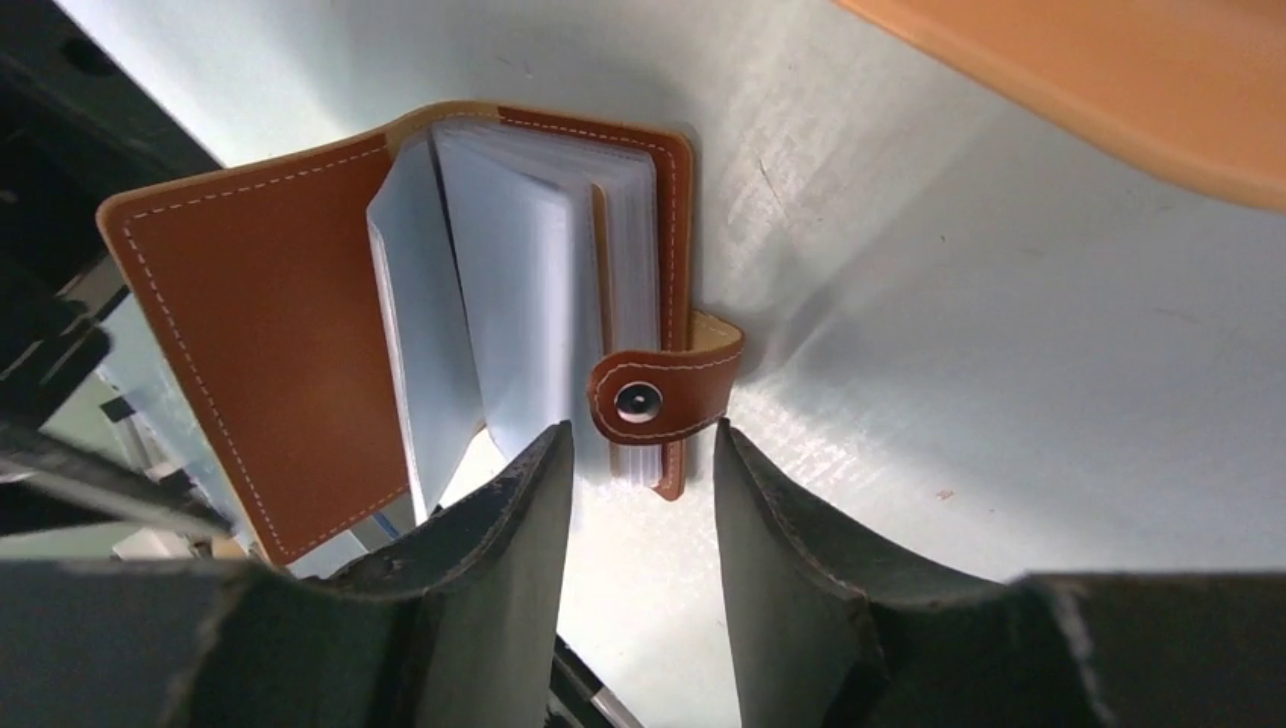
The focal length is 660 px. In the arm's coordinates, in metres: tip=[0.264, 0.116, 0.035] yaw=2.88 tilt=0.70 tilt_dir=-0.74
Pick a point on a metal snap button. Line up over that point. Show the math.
Metal snap button: pixel (640, 395)
Where the gripper would land: (707, 381)
Error right in the image ≈ 0.005 m, after correcting for the viewing angle (in raw pixels, the point is left of the landing spot)
Error up in the image ≈ 0.019 m, after correcting for the viewing angle (in raw pixels, the point is below the landing spot)
Image right, in the arm's axes = (cos(yaw), sin(yaw)) = (cos(2.88), sin(2.88)) = (-0.966, 0.259)
Image up, in the arm's axes = (-sin(yaw), cos(yaw)) = (-0.259, -0.966)
Move = error right * image right + error up * image up = 0.005 * (-0.966, 0.259) + 0.019 * (-0.259, -0.966) = (-0.010, -0.017) m
New position = tip + move = (0.264, 0.116) + (-0.010, -0.017) = (0.254, 0.099) m
Length of the move = sqrt((-0.010)^2 + (-0.017)^2) = 0.01972 m
Lined up already (within 0.02 m)? 0.01972 < 0.02, so yes
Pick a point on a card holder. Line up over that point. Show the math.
Card holder: pixel (238, 243)
Where the gripper would land: (707, 381)
Error right in the image ≈ -0.071 m
Error up in the image ≈ 0.044 m
Image right, in the arm's axes = (cos(yaw), sin(yaw)) = (cos(2.88), sin(2.88)) = (-0.966, 0.259)
Image up, in the arm's axes = (-sin(yaw), cos(yaw)) = (-0.259, -0.966)
Move = error right * image right + error up * image up = -0.071 * (-0.966, 0.259) + 0.044 * (-0.259, -0.966) = (0.057, -0.061) m
New position = tip + move = (0.264, 0.116) + (0.057, -0.061) = (0.321, 0.055) m
Length of the move = sqrt(0.057^2 + (-0.061)^2) = 0.083 m
Lined up already (within 0.02 m)? 0.083 >= 0.02, so no
